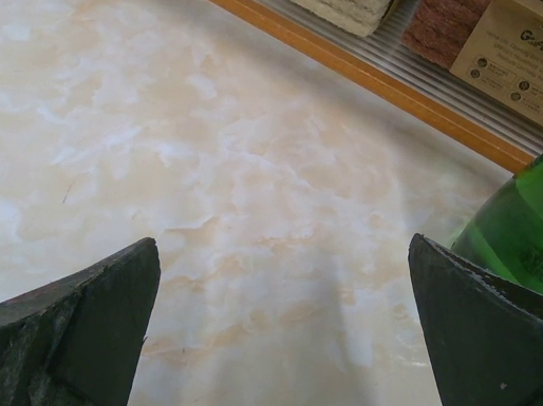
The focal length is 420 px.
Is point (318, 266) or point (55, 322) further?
point (318, 266)

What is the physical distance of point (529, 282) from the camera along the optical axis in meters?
0.165

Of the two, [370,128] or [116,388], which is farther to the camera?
[370,128]

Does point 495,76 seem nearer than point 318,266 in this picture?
No

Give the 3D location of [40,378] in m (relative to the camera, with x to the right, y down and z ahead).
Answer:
(-0.043, 0.033, 0.080)

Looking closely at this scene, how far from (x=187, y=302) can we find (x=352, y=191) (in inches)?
4.42

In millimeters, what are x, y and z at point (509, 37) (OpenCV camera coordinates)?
(142, -99, 233)

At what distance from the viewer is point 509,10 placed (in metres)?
0.226

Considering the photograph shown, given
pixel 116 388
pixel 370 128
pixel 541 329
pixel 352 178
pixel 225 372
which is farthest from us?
pixel 370 128

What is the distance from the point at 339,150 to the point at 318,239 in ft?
0.217

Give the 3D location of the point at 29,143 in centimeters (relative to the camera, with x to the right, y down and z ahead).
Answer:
(-13.5, -3.3, 23.7)

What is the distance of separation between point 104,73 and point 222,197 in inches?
4.77

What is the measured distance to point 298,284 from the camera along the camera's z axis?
212 mm

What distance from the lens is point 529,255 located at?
0.161 metres

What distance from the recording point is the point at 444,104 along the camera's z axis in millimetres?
252

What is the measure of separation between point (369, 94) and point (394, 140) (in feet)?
0.141

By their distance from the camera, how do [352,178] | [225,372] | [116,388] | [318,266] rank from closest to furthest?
[116,388] < [225,372] < [318,266] < [352,178]

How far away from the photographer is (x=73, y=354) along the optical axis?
0.301ft

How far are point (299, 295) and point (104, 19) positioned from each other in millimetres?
240

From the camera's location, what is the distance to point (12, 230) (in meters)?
0.210

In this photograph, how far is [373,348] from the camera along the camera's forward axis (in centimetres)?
19.9

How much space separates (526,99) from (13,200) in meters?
0.301

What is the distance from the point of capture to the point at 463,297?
4.04 inches
